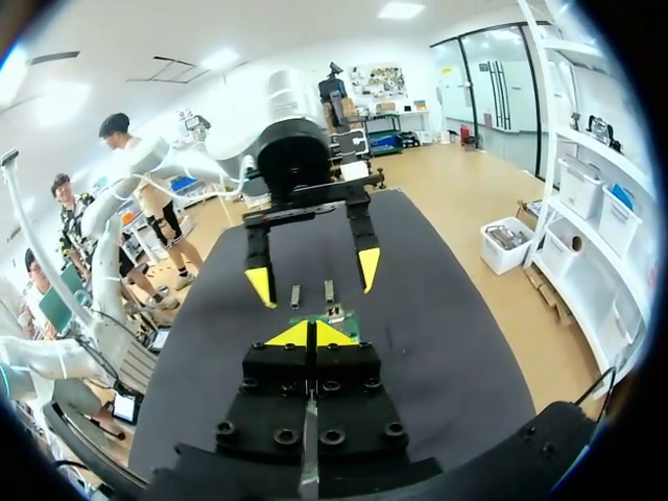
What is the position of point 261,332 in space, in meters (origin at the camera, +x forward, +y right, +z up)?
(0.382, -0.110, -0.168)

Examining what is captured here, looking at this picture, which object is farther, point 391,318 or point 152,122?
point 152,122

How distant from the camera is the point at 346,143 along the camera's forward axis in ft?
7.55

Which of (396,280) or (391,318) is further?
(396,280)

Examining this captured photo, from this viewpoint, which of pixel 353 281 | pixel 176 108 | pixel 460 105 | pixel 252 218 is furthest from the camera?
pixel 176 108

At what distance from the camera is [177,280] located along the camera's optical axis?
1.95 m

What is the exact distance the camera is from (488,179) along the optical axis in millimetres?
1979

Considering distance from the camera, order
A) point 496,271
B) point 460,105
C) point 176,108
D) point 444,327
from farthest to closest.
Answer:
point 176,108 → point 460,105 → point 496,271 → point 444,327

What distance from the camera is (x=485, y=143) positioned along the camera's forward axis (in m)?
2.64

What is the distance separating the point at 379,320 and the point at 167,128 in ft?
15.61

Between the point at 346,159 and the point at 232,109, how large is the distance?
2317mm

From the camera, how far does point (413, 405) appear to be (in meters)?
0.21

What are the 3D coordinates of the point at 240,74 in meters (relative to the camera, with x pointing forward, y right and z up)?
(2.678, -1.316, 2.800)

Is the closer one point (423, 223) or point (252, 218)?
point (252, 218)

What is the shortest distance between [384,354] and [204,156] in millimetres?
519

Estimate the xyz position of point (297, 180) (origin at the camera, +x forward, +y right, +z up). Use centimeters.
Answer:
(20.7, -2.1, 6.1)

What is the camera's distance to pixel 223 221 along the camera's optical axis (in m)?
2.78

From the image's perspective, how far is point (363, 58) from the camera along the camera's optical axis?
2534 mm

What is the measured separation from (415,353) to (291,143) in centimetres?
31.6

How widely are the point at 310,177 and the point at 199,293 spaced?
48.4 cm

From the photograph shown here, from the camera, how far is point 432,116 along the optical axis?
2998 mm

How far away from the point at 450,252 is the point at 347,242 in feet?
0.82

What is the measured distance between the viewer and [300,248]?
1.873ft
